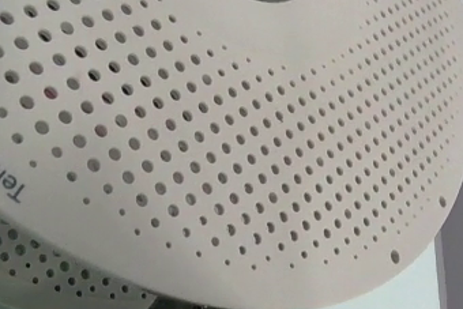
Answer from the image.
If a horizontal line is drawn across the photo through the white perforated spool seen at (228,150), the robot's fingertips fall below it.
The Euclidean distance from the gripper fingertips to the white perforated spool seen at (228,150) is 2.1 in.
